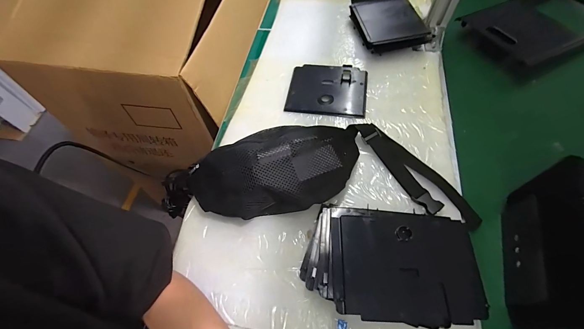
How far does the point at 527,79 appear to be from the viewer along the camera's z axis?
0.581 meters

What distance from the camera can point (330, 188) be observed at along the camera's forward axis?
1.345 feet

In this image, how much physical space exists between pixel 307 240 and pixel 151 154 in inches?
18.97

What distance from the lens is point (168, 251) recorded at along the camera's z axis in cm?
34.4

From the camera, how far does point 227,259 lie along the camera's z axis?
411mm

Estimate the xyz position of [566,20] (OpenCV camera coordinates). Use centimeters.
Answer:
(61.3, -32.1, 61.5)

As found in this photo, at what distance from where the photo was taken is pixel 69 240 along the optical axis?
0.229m

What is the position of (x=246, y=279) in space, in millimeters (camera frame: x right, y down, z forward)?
(-65, 163, 392)

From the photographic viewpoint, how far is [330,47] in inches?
25.15

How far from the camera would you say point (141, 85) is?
1.612 ft

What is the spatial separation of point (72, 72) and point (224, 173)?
0.356m

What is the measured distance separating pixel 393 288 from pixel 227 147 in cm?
28.8

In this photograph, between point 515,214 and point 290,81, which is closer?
point 515,214

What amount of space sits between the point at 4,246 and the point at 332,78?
0.532m

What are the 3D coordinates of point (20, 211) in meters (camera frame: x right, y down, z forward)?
(-0.187, 0.033, 0.190)

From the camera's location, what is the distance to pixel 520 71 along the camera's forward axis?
0.585m

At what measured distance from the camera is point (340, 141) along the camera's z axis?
440 mm

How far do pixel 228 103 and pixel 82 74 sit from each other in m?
0.258

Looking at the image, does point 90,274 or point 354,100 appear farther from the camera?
point 354,100

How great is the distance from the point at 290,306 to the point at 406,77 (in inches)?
19.08

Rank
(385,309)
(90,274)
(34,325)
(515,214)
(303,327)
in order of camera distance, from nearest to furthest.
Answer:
1. (34,325)
2. (90,274)
3. (385,309)
4. (303,327)
5. (515,214)

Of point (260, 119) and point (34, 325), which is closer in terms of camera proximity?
point (34, 325)

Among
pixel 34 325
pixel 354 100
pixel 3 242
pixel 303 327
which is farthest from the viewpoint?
pixel 354 100
